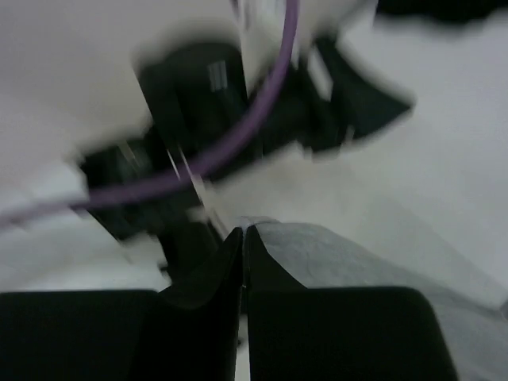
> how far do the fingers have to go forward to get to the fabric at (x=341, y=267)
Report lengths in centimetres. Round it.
11
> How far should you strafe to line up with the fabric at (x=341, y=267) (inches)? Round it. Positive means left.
-5
